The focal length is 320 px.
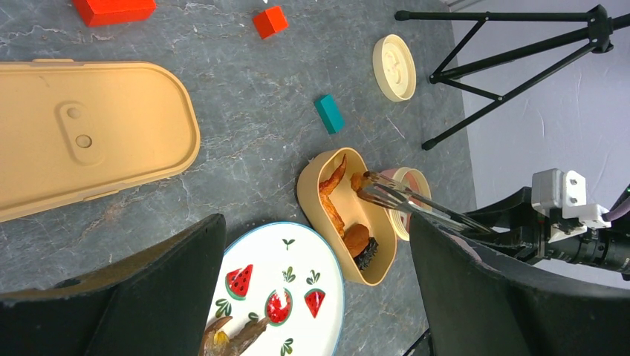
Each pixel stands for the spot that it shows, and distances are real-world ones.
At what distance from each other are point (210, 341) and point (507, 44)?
909 millimetres

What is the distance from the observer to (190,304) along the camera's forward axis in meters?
0.106

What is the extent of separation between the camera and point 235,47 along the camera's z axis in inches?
13.80

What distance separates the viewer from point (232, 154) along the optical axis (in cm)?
33.8

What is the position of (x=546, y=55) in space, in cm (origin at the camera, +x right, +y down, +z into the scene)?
(53.4, -29.2, 75.0)

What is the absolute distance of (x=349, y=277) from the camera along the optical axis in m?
0.428

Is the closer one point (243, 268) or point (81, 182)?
point (81, 182)

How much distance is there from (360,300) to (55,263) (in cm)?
37.1

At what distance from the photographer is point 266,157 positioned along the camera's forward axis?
0.370 m

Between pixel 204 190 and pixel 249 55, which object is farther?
pixel 249 55

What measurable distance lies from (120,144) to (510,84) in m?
0.869

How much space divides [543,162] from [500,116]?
15.2 centimetres

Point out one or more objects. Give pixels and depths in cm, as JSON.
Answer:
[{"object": "oval lunch box", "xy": [301, 185], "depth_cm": 38.7}, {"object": "lid", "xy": [89, 133], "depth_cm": 24.1}, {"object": "fried chunk", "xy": [359, 180], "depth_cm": 42.5}]

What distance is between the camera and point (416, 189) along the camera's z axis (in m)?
0.547

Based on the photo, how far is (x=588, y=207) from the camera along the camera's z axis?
0.983 feet

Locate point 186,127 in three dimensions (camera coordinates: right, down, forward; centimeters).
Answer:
(-12.4, -4.8, 29.7)

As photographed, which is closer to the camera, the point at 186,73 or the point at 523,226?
the point at 186,73

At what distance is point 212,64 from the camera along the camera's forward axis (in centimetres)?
33.0
